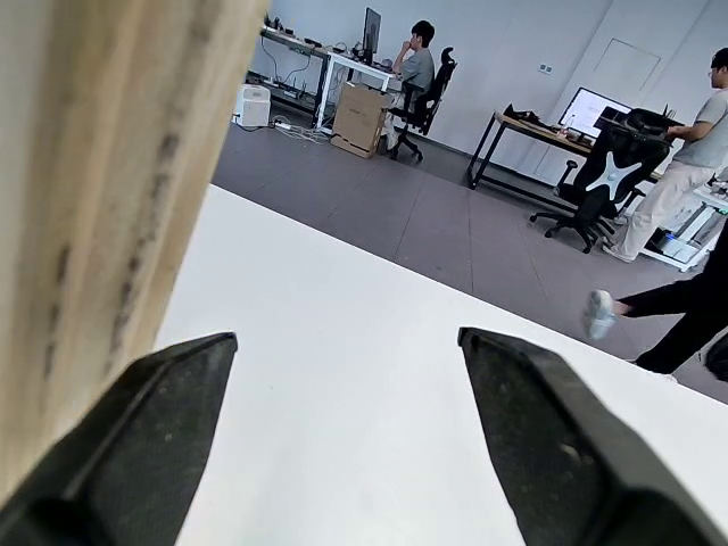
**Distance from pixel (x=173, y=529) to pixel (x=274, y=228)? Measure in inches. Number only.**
12.9

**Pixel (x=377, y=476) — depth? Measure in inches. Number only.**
7.7

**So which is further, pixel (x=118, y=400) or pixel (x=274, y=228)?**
pixel (x=274, y=228)

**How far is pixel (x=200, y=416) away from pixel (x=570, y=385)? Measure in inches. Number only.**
3.1

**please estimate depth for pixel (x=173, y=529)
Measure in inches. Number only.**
2.7

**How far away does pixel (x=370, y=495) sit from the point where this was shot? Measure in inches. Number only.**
7.4

